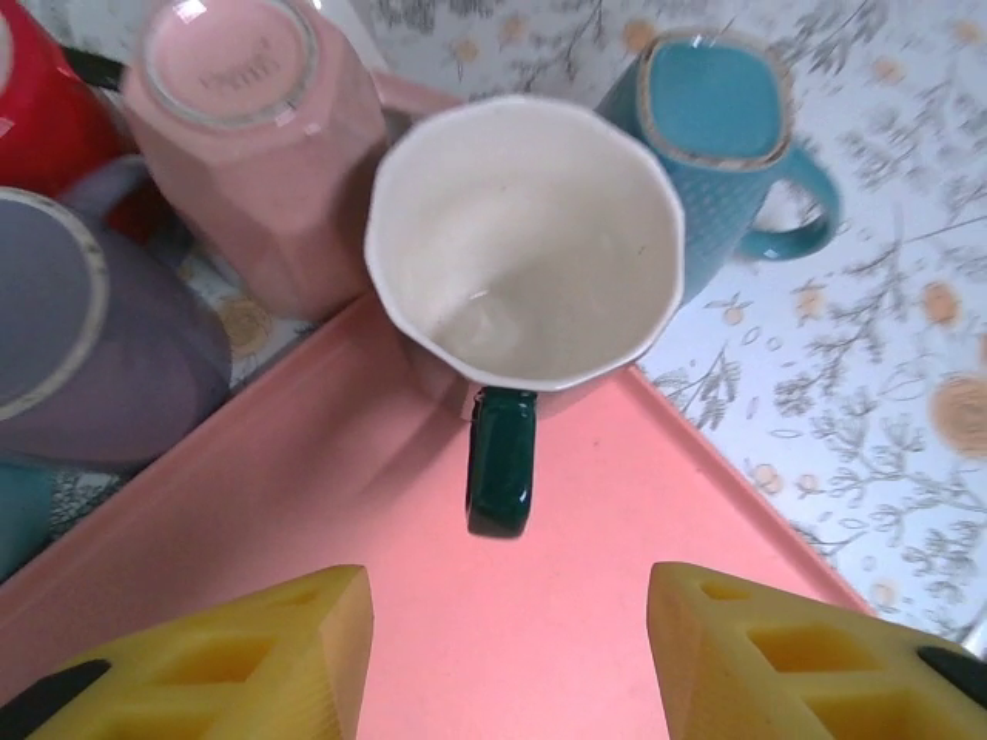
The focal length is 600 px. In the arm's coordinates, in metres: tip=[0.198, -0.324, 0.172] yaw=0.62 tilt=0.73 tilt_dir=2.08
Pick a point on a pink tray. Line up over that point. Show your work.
Pink tray: pixel (330, 466)
Where the gripper would land: (472, 560)
Error right in the picture: about -0.058 m
Error up in the picture: about 0.038 m
Picture right, in the arm's axes = (cos(yaw), sin(yaw)) = (cos(0.62), sin(0.62)) = (0.814, 0.581)
Picture up, in the arm's axes = (-sin(yaw), cos(yaw)) = (-0.581, 0.814)
Move = error right * picture right + error up * picture up = -0.058 * (0.814, 0.581) + 0.038 * (-0.581, 0.814) = (-0.069, -0.003) m
Goal = tip + move = (0.198, -0.324) + (-0.069, -0.003) = (0.129, -0.327) m
Length of the move = sqrt((-0.069)^2 + (-0.003)^2) = 0.069 m
Lined up before moving (within 0.02 m)? 0.069 >= 0.02, so no
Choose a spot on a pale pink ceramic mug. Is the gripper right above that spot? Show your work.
Pale pink ceramic mug: pixel (255, 108)
Where the gripper would land: (472, 560)
Error right in the picture: about -0.063 m
Error up in the picture: about 0.121 m
Picture right, in the arm's axes = (cos(yaw), sin(yaw)) = (cos(0.62), sin(0.62)) = (0.814, 0.581)
Picture up, in the arm's axes = (-sin(yaw), cos(yaw)) = (-0.581, 0.814)
Move = error right * picture right + error up * picture up = -0.063 * (0.814, 0.581) + 0.121 * (-0.581, 0.814) = (-0.122, 0.062) m
Goal = tip + move = (0.198, -0.324) + (-0.122, 0.062) = (0.076, -0.262) m
Length of the move = sqrt((-0.122)^2 + 0.062^2) = 0.137 m
Lined up (within 0.02 m)? 0.137 >= 0.02, so no
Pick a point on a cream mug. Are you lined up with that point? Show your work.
Cream mug: pixel (522, 253)
Where the gripper would land: (472, 560)
Error right in the picture: about 0.016 m
Error up in the picture: about 0.107 m
Picture right, in the arm's axes = (cos(yaw), sin(yaw)) = (cos(0.62), sin(0.62)) = (0.814, 0.581)
Picture up, in the arm's axes = (-sin(yaw), cos(yaw)) = (-0.581, 0.814)
Move = error right * picture right + error up * picture up = 0.016 * (0.814, 0.581) + 0.107 * (-0.581, 0.814) = (-0.049, 0.096) m
Goal = tip + move = (0.198, -0.324) + (-0.049, 0.096) = (0.149, -0.228) m
Length of the move = sqrt((-0.049)^2 + 0.096^2) = 0.108 m
Lined up (within 0.02 m)? 0.108 >= 0.02, so no
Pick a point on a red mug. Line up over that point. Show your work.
Red mug: pixel (59, 134)
Where the gripper would land: (472, 560)
Error right in the picture: about -0.143 m
Error up in the picture: about 0.142 m
Picture right, in the arm's axes = (cos(yaw), sin(yaw)) = (cos(0.62), sin(0.62)) = (0.814, 0.581)
Picture up, in the arm's axes = (-sin(yaw), cos(yaw)) = (-0.581, 0.814)
Move = error right * picture right + error up * picture up = -0.143 * (0.814, 0.581) + 0.142 * (-0.581, 0.814) = (-0.199, 0.033) m
Goal = tip + move = (0.198, -0.324) + (-0.199, 0.033) = (-0.001, -0.291) m
Length of the move = sqrt((-0.199)^2 + 0.033^2) = 0.202 m
Lined up before moving (within 0.02 m)? 0.202 >= 0.02, so no
